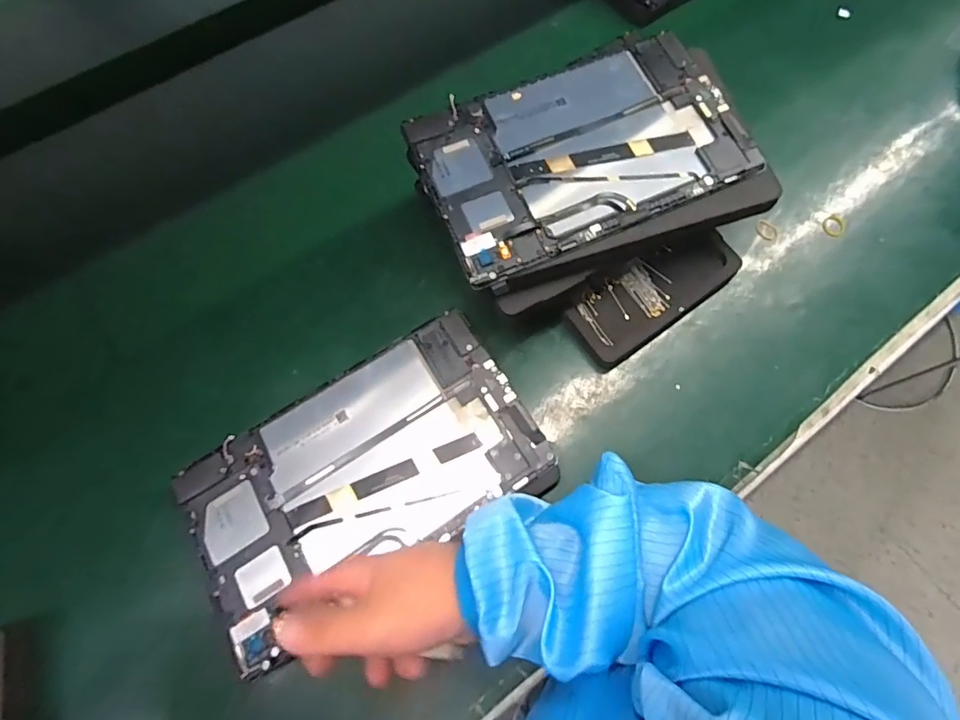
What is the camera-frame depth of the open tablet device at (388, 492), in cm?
36.5
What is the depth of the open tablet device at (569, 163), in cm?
37.7
